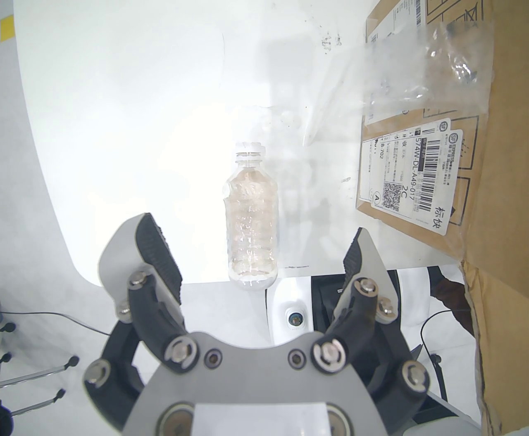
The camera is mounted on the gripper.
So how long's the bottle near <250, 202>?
0.179 m

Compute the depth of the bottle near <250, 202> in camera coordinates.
0.243 m

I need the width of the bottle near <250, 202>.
0.069 m

